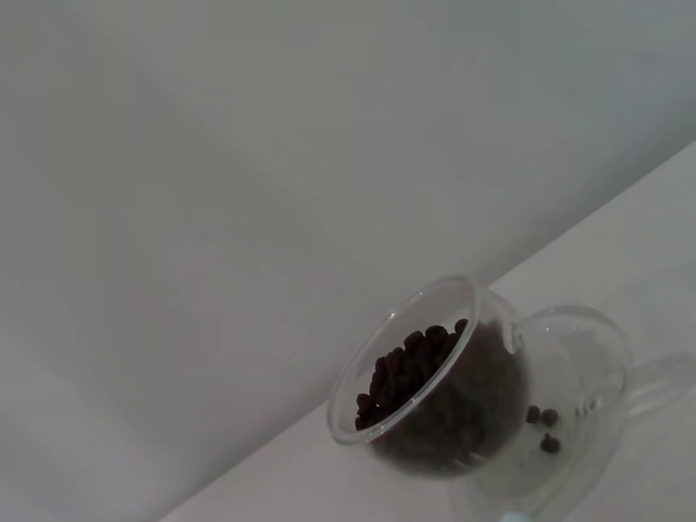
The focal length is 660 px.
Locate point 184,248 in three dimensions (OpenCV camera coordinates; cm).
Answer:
(-11.9, -1.0, 45.9)

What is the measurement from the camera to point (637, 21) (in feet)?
1.20

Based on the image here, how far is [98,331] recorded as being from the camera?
0.50 metres

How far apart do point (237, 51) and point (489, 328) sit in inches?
9.26

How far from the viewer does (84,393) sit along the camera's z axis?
537 millimetres

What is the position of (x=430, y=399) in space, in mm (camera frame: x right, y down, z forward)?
(27, 50, 239)

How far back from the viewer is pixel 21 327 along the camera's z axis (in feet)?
1.66

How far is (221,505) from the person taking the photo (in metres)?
0.52

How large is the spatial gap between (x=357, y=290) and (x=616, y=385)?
221 millimetres

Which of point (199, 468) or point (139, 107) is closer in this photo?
point (139, 107)

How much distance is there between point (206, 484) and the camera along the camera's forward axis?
23.08 inches

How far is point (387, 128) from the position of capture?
1.331ft

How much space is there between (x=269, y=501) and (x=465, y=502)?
203 mm

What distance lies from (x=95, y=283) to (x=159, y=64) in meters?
0.17

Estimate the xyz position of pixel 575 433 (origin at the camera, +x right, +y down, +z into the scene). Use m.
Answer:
(0.090, 0.070, 0.271)

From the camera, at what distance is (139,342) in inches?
19.94

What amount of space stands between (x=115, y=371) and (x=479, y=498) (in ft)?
1.10

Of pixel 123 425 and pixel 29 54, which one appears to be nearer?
pixel 29 54

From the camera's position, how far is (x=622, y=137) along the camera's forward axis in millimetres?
399

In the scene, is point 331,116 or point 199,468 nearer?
point 331,116

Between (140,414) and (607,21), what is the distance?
1.462ft
